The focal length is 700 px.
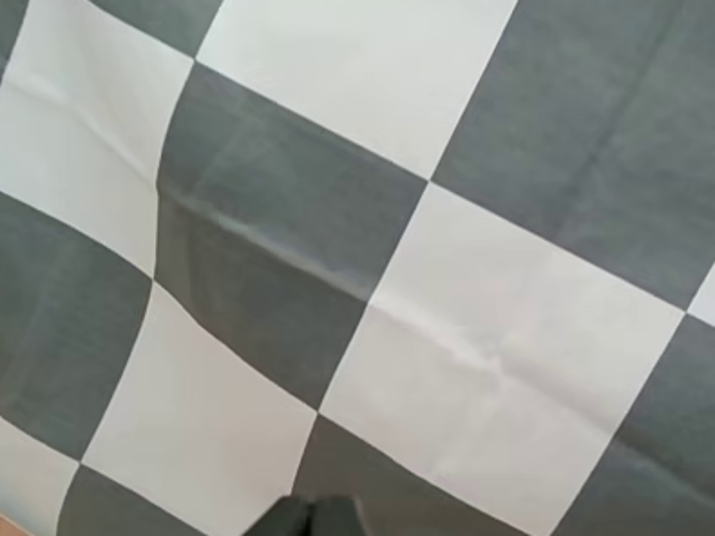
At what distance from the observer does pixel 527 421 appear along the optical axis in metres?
0.38

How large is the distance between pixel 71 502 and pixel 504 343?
361 millimetres

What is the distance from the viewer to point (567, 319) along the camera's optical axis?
0.37 meters

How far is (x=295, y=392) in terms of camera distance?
433 mm

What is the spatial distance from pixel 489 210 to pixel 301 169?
0.364ft

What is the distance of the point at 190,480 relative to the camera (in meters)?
0.50

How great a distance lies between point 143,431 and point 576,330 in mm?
313

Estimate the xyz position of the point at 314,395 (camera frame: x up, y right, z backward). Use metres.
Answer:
(-0.079, -0.026, -0.427)

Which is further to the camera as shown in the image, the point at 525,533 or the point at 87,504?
the point at 87,504

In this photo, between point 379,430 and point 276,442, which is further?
point 276,442

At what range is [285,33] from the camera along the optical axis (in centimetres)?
40.5

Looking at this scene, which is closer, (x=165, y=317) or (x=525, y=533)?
(x=525, y=533)

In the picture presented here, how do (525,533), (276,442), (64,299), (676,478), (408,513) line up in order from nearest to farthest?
(676,478)
(525,533)
(408,513)
(276,442)
(64,299)

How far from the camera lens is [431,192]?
0.39 meters

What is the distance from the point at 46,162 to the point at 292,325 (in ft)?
0.67

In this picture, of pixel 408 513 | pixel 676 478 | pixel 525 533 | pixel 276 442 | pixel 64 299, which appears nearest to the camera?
pixel 676 478

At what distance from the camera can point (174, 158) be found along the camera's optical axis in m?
0.44

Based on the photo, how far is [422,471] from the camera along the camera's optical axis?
40.6 cm

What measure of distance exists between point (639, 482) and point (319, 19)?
0.31m

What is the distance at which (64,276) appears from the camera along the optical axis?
1.639 ft

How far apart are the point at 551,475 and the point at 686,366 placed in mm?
95

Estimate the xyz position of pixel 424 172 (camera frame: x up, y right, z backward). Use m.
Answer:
(0.051, 0.037, -0.388)

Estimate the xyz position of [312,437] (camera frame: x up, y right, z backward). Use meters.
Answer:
(-0.107, -0.028, -0.437)
